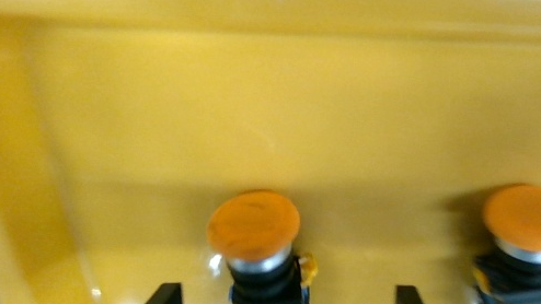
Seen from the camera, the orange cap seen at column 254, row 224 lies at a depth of 18.3 centimetres.
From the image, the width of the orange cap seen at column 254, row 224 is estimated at 3.9 centimetres.
